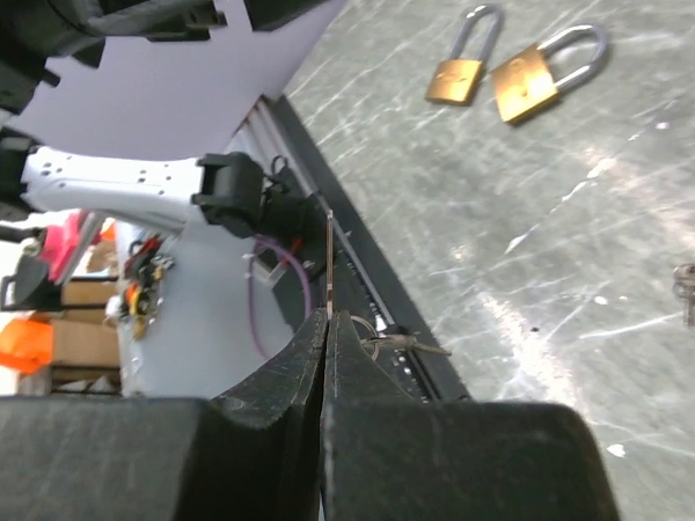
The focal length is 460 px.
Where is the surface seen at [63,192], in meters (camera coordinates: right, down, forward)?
(-0.319, -0.076, 0.506)

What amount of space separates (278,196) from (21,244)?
1.074 meters

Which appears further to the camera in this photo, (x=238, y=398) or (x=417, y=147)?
(x=417, y=147)

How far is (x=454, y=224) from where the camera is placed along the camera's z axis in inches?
18.02

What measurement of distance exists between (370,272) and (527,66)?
0.261 m

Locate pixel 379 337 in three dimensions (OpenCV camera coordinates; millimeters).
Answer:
(33, 80, 474)

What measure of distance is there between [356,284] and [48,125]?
55.0cm

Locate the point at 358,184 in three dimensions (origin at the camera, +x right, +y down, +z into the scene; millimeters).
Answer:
(14, -95, 572)

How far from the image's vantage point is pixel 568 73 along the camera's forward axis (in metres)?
0.412

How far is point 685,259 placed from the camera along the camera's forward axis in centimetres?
31.6

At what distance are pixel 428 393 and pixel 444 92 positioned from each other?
1.038ft

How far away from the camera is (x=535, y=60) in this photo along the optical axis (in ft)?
1.377

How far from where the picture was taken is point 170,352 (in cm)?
79.7

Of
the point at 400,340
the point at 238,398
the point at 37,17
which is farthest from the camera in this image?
the point at 400,340

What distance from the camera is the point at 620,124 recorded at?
0.369 meters

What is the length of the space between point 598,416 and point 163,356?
0.705 meters

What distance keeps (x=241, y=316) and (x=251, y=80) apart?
40.3 centimetres

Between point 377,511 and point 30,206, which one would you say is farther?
point 30,206

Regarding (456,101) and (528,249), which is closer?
(528,249)

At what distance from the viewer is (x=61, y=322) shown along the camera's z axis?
220.7 centimetres

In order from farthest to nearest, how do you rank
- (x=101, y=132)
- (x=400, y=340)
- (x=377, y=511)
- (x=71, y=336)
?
(x=71, y=336), (x=101, y=132), (x=400, y=340), (x=377, y=511)

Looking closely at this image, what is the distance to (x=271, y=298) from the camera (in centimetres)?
63.0

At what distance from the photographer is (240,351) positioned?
651 mm
